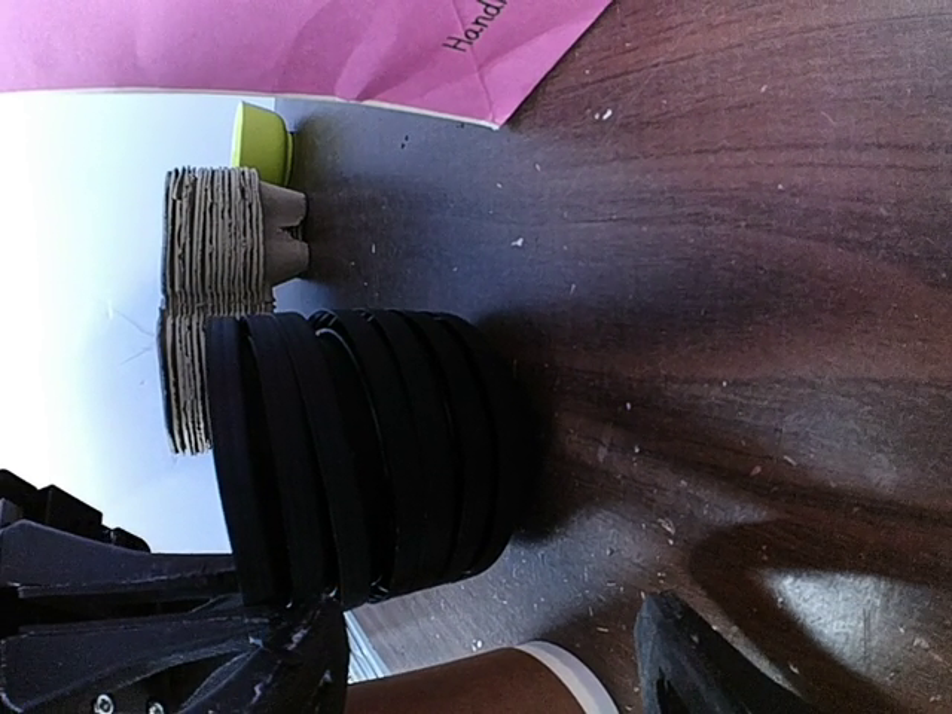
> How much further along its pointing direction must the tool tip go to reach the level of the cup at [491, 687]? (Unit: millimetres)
10 mm.
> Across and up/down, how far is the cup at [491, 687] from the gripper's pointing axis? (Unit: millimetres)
Right: 1 mm; down: 47 mm.
